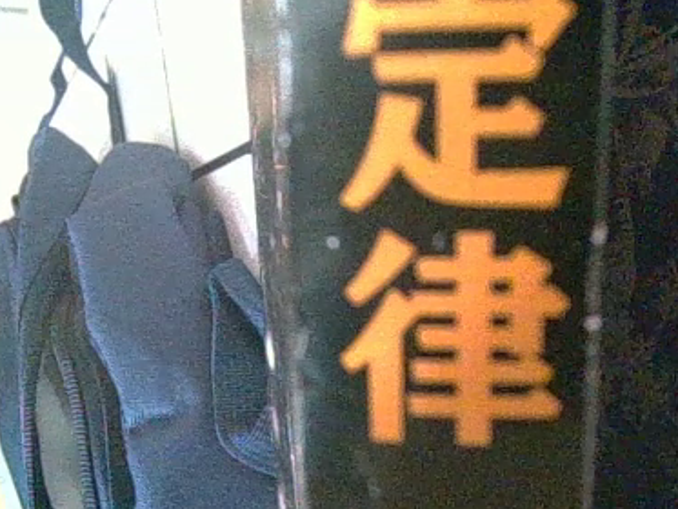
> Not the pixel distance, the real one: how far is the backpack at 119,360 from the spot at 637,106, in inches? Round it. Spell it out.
Seven inches.
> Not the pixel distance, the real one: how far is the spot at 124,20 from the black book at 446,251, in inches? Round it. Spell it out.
Fourteen inches.
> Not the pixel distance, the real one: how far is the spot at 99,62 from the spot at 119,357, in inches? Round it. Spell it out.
Ten inches.
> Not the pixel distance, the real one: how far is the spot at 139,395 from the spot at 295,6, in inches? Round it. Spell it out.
Eight inches.
